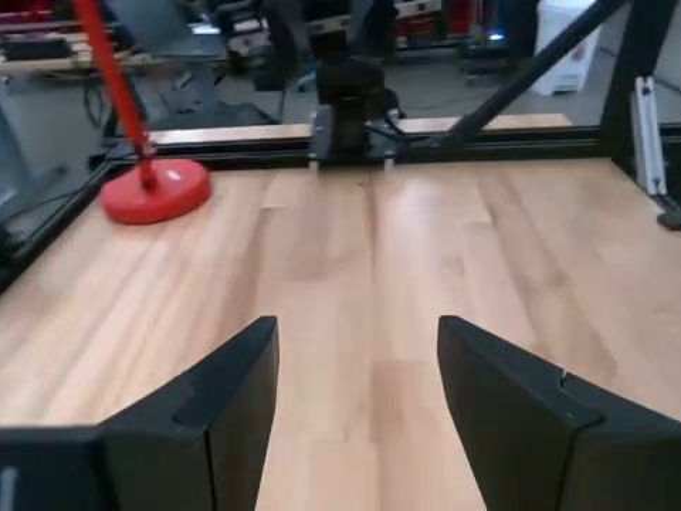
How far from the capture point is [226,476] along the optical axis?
0.07 meters

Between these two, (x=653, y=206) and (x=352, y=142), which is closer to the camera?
(x=653, y=206)

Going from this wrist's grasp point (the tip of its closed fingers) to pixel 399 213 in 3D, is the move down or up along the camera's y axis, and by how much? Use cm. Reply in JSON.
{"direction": "up", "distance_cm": 7.0}

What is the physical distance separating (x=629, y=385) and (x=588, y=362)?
0.03m

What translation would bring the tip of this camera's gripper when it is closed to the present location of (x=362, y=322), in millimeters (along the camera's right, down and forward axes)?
(14, 40, 298)

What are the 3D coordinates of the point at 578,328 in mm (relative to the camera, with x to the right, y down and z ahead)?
(200, 62, 393)

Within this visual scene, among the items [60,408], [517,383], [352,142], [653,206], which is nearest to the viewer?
[517,383]

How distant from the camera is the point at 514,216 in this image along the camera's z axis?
0.54m

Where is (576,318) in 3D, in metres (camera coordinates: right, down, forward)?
(0.203, 0.055, 0.403)

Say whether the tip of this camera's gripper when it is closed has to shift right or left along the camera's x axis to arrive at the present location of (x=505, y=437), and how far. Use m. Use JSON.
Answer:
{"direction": "right", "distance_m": 0.022}

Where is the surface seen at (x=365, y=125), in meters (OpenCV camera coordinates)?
(0.034, -0.182, 0.649)

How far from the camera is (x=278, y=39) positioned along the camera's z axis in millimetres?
360

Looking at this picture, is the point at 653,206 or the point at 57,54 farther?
the point at 57,54

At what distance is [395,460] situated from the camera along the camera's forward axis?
0.30 metres

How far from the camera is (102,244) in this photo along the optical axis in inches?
21.03

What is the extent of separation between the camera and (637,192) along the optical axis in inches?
22.60

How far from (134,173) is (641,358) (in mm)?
611

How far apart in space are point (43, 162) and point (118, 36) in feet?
4.48

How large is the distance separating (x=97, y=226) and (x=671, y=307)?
624 mm

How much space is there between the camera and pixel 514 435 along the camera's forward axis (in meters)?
0.07

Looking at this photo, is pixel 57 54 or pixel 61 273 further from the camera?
pixel 57 54

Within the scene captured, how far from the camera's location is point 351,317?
0.42 metres

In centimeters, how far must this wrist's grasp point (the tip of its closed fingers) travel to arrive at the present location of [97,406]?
32.0

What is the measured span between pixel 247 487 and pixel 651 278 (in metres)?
0.48

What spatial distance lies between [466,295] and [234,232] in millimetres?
273

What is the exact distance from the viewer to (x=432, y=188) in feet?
1.99

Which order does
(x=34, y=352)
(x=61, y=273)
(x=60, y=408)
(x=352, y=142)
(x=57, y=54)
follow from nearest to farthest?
(x=60, y=408) < (x=34, y=352) < (x=61, y=273) < (x=352, y=142) < (x=57, y=54)
